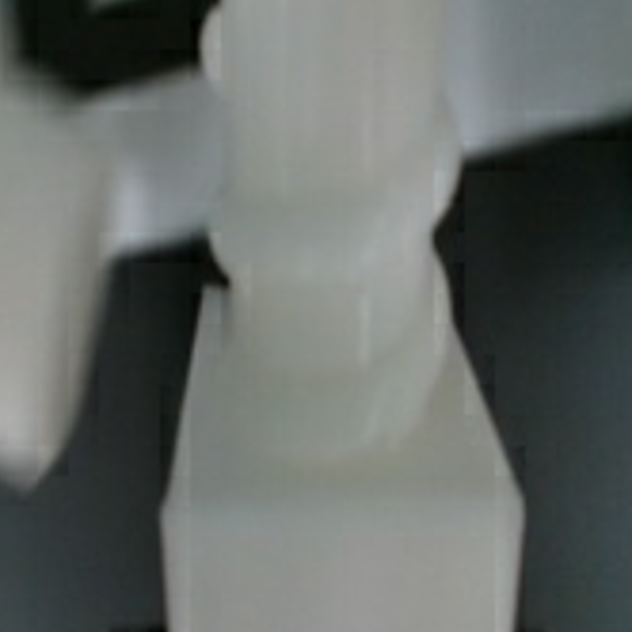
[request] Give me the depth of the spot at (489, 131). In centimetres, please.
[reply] Its depth is about 7.9 cm.
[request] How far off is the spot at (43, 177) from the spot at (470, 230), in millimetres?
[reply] Straight line: 58 mm.
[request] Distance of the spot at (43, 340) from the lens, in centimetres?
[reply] Somewhere near 8.7 cm.
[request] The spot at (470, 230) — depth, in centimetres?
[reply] The camera is 8.2 cm from the spot at (470, 230).
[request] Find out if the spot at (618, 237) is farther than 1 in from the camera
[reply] yes
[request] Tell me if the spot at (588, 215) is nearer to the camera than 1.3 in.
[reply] no
